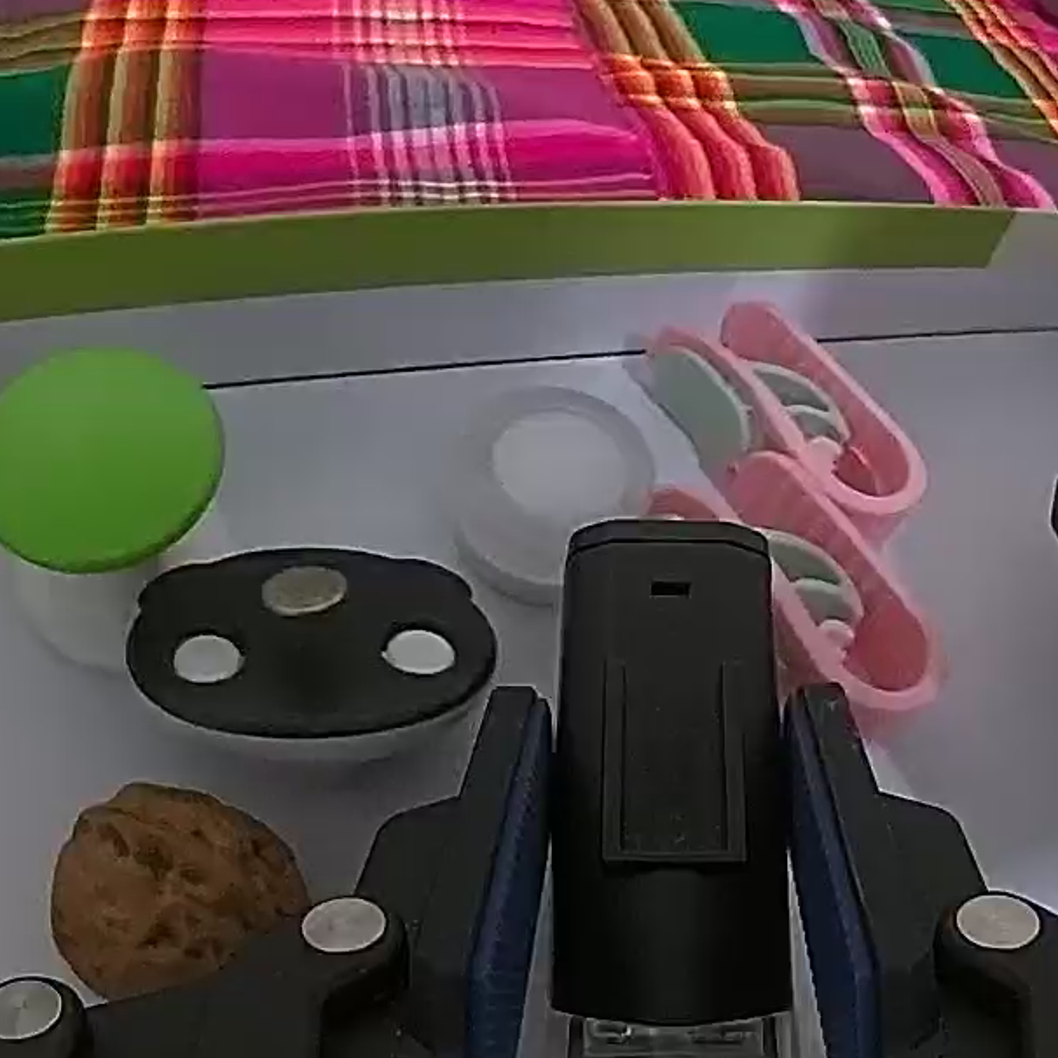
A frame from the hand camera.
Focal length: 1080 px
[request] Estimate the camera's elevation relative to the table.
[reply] The camera is at 136 mm.
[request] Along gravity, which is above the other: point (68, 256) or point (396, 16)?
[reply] Point (68, 256) is higher.
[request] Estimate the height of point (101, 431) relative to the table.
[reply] Its height is 31 mm.
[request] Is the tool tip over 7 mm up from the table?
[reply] Yes.
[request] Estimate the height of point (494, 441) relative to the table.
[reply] It's 18 mm up.
